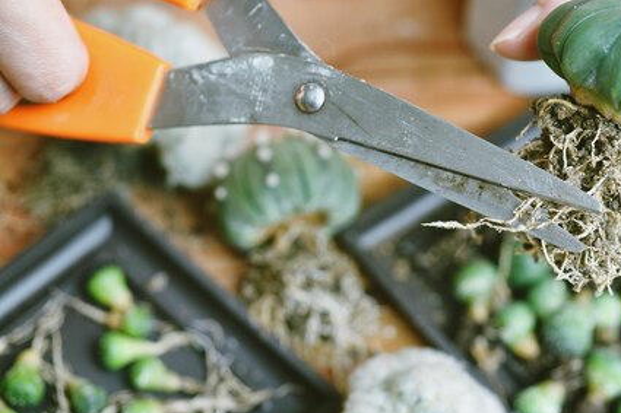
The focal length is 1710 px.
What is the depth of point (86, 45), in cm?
45.6
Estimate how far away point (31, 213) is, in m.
0.56
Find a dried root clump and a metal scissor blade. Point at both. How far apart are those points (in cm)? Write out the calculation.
Dried root clump: pixel (599, 178), depth ≈ 43.1 cm
Metal scissor blade: pixel (345, 120), depth ≈ 44.0 cm
Gap across the image ≈ 6.6 cm
Depth gap = 44.0 - 43.1 = 0.9 cm
Total distance = sqrt(gap across the image^2 + depth gap^2) = sqrt(6.6^2 + 0.9^2) = 6.7 cm
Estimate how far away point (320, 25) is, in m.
0.61
